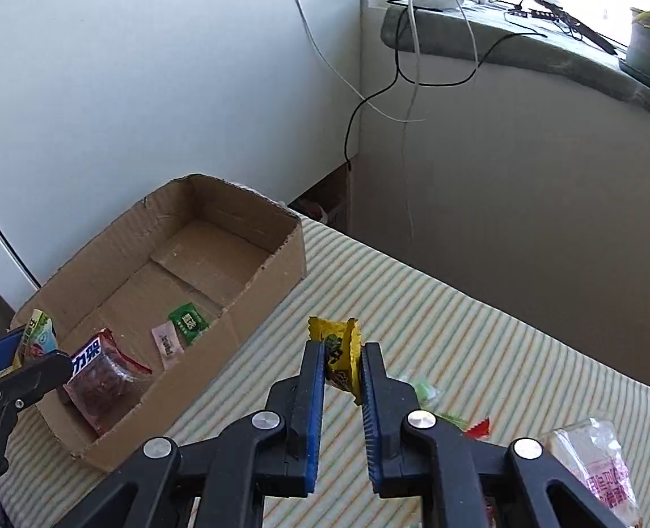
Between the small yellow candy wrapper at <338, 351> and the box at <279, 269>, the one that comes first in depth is the small yellow candy wrapper.
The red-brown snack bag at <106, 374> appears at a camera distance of 22.6 centimeters.
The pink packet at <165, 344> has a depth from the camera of 27.3 centimeters.
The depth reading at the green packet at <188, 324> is 28.4 centimeters.
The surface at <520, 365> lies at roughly 25.1 centimeters from the camera.
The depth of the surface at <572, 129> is 39.6 centimeters.
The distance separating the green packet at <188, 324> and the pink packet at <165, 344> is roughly 2.7 centimeters.
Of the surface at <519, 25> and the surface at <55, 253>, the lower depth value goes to the surface at <55, 253>.
